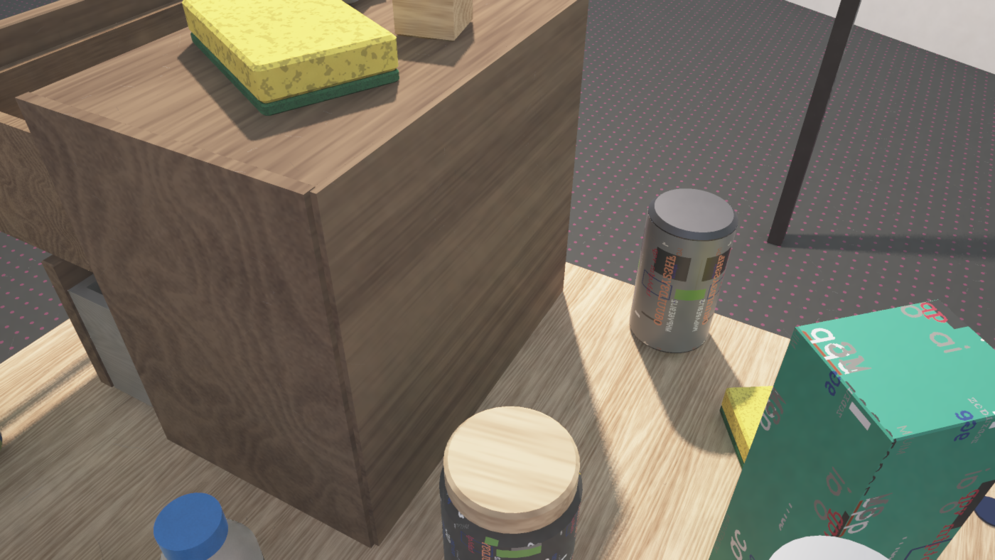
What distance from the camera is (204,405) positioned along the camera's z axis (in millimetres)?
455

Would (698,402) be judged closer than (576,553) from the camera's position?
No

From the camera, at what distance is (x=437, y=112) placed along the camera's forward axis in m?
0.355

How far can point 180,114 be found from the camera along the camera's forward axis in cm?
34.2

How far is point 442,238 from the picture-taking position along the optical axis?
1.323 ft

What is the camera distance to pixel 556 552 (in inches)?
13.24

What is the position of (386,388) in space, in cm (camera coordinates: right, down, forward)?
(-6.1, 6.0, 39.9)

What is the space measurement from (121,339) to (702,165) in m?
2.082

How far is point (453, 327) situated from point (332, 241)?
6.28 inches

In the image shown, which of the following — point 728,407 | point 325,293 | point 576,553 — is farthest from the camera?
point 728,407

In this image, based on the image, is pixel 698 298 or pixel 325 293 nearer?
pixel 325 293

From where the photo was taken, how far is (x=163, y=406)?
1.606 feet

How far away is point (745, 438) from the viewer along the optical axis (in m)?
0.497

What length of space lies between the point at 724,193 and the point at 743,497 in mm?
1928

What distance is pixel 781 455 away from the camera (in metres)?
0.343

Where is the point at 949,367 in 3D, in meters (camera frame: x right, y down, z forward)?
(0.186, 0.036, 0.297)

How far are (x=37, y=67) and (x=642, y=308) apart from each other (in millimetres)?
458

